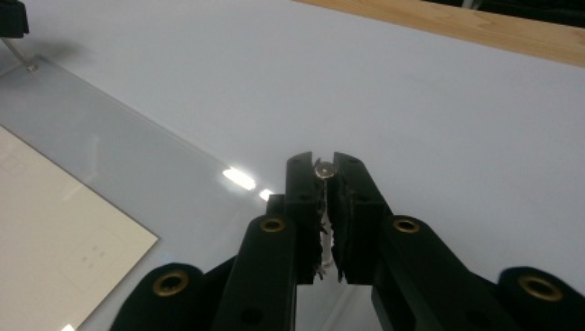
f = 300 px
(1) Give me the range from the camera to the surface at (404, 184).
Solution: about 6.2 inches
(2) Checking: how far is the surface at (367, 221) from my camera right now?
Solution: about 2.7 inches
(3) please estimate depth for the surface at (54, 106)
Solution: about 9.1 inches
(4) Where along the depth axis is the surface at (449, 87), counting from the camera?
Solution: about 7.9 inches
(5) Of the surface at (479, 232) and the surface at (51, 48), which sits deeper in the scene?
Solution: the surface at (51, 48)
